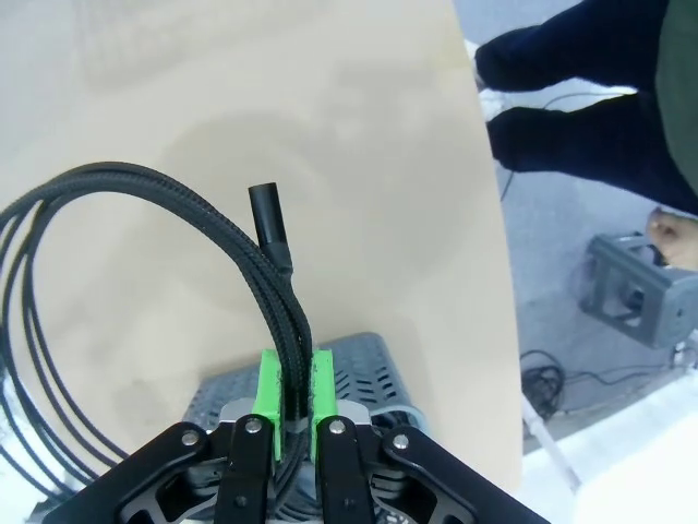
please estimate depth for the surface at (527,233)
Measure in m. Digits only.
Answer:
1.261
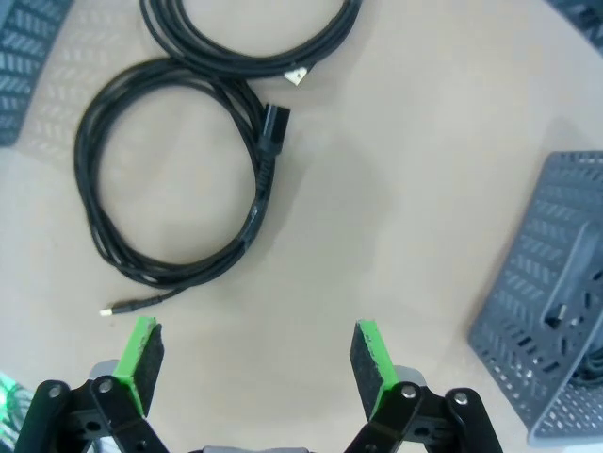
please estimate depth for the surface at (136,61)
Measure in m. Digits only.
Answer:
0.215
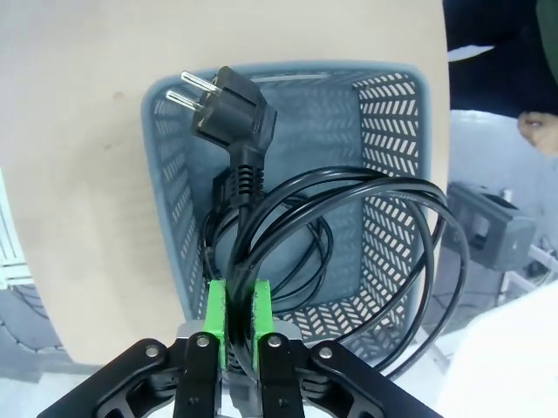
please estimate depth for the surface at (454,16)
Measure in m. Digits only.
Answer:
0.628
